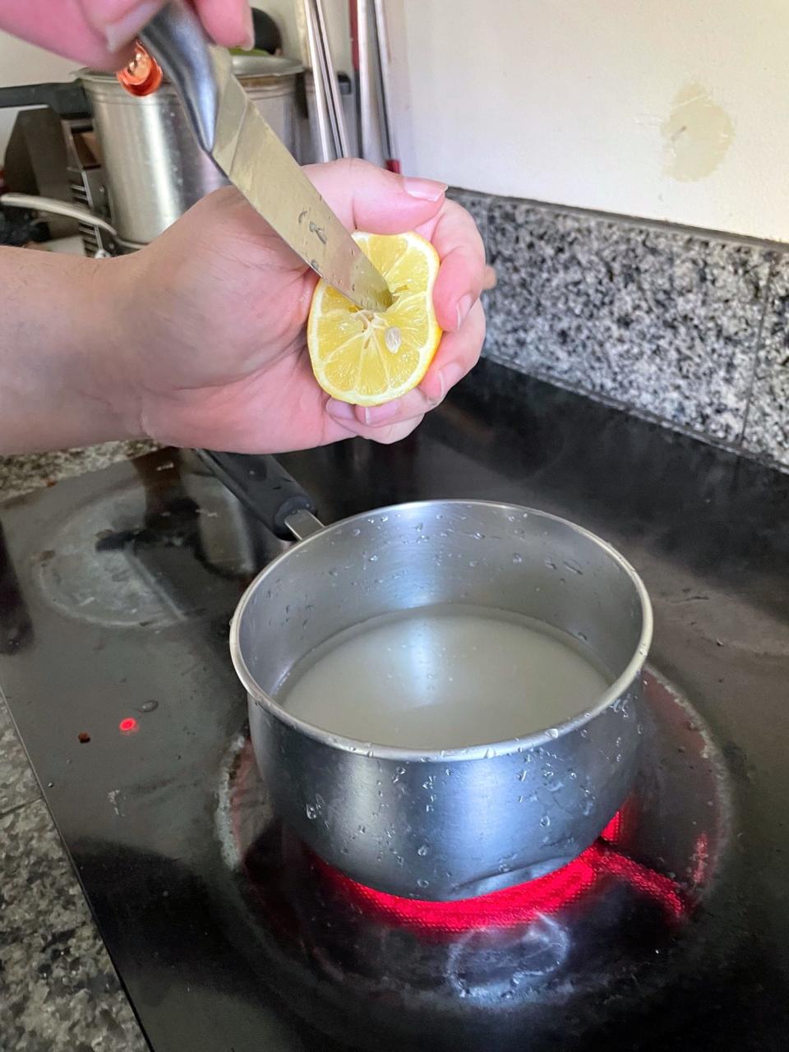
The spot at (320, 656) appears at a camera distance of 0.64 meters.
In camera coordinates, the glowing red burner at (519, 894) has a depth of 0.53 meters.
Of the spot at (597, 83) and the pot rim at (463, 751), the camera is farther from the spot at (597, 83).
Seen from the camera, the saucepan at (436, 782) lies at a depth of 0.48 meters.
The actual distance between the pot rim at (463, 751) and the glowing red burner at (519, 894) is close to 0.09 meters.
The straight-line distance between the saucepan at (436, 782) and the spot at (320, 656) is 0.18 meters.
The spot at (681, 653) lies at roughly 0.64 meters from the camera.
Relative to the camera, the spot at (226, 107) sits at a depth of 0.46 meters.
